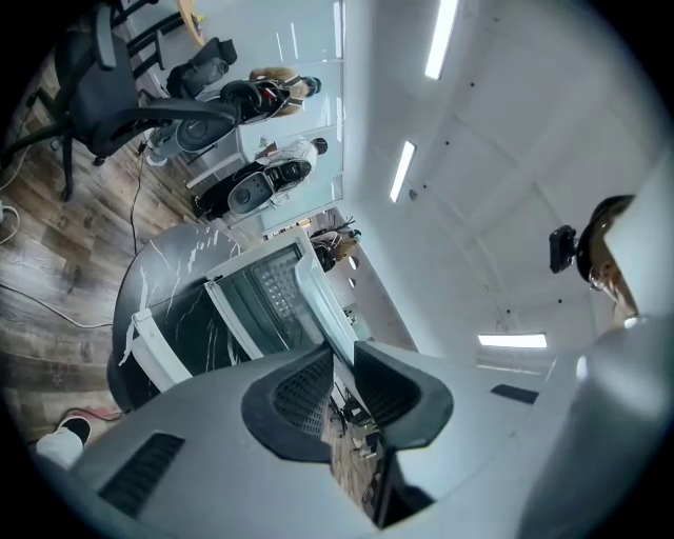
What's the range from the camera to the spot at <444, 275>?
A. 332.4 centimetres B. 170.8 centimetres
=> A.
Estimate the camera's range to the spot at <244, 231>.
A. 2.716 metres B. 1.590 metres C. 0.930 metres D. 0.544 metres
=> A.
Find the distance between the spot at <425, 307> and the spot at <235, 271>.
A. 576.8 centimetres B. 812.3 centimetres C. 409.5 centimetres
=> C.
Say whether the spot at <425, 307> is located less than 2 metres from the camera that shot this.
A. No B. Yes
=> A.
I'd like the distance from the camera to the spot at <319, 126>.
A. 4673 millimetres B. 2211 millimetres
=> B.
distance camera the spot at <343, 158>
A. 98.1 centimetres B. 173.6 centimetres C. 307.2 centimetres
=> C.
